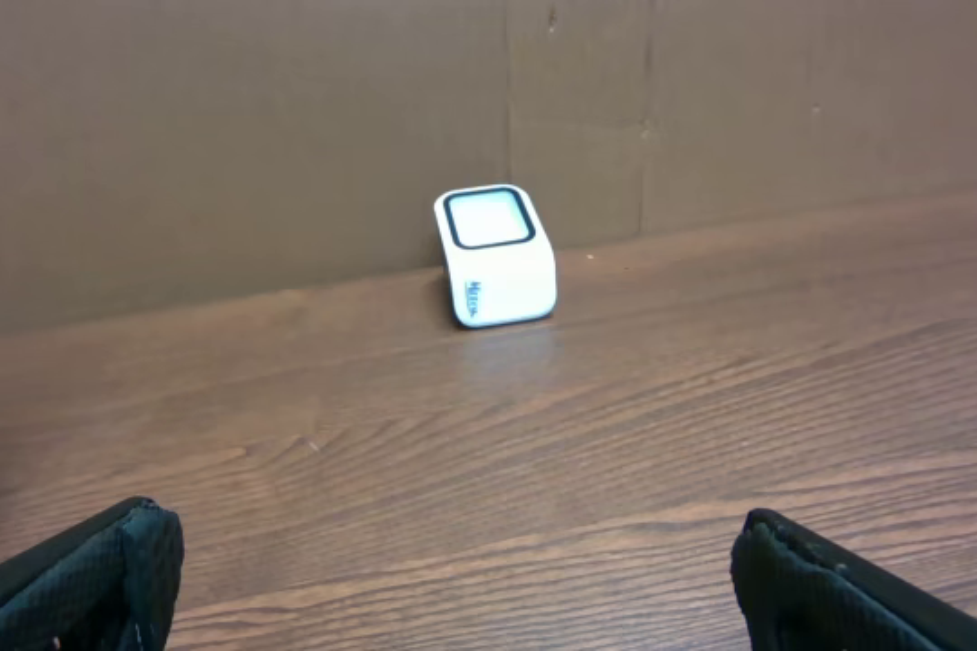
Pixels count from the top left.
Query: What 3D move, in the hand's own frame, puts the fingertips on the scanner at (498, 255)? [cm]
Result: right: 4.0cm / down: 9.0cm / forward: 39.6cm
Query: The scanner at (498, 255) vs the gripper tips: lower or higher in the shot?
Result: higher
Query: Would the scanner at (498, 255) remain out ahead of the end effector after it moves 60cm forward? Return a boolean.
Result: false
